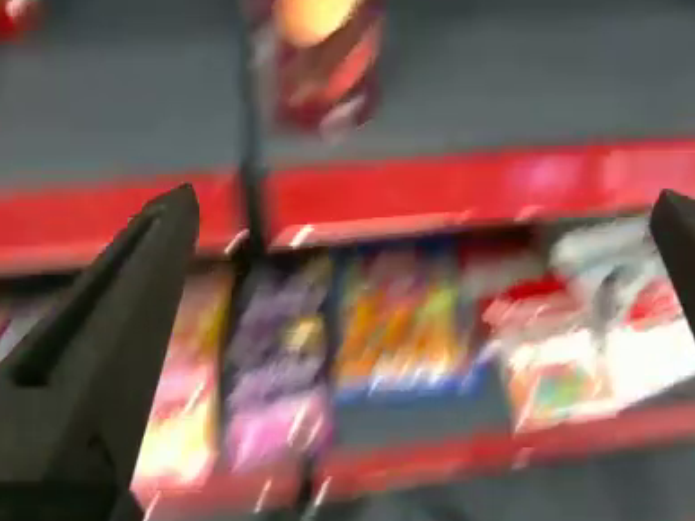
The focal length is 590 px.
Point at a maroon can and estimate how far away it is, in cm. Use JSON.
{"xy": [324, 27], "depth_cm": 28.4}
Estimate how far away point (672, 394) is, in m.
0.69
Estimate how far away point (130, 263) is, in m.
0.10
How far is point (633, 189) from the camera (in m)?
0.35
